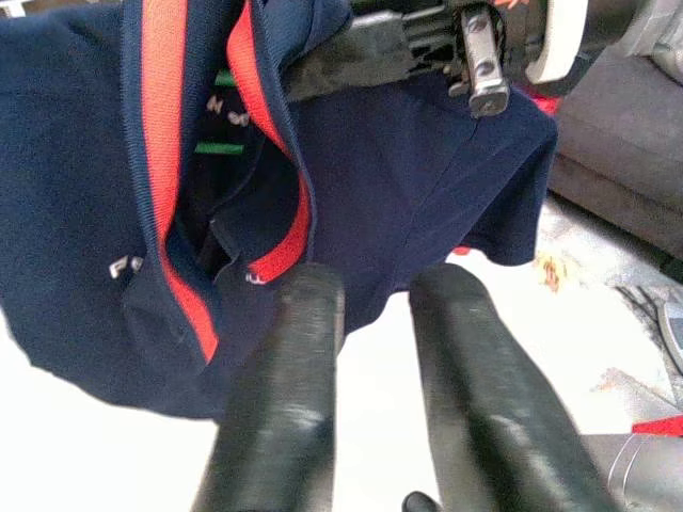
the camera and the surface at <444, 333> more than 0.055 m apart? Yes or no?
Yes
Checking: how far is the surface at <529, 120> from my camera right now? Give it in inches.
Approx. 9.3 in
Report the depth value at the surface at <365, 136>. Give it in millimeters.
Approx. 239 mm
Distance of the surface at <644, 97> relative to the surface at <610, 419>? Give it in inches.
Approx. 30.0 in
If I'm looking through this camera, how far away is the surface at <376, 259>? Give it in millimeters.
Approx. 289 mm
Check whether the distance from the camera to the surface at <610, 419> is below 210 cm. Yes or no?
Yes
